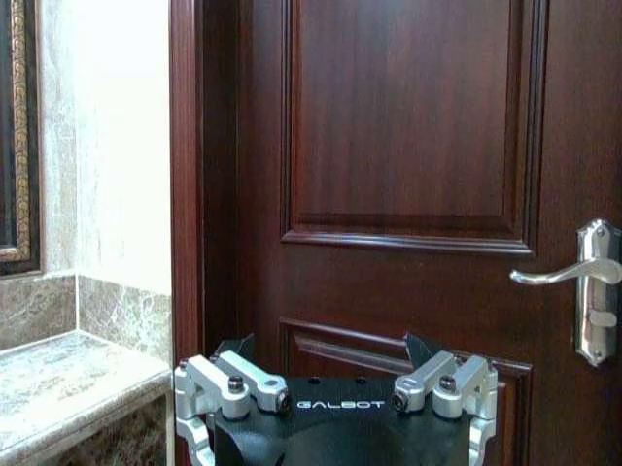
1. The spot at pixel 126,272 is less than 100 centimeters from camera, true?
Yep
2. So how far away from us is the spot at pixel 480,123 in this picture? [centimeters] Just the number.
48.7
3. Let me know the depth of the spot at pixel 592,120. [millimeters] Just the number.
421
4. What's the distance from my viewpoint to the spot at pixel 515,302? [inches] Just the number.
18.5
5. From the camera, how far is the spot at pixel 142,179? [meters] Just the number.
0.721
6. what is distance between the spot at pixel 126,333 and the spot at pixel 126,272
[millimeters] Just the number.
107
